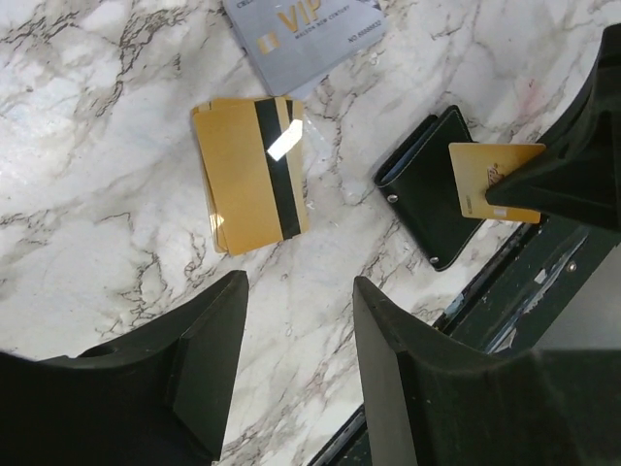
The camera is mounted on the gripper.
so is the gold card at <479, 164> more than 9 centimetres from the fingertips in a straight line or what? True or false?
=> True.
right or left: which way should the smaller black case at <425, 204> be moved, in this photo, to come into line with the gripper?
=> left
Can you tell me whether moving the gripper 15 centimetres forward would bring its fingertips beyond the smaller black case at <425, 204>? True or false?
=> True.
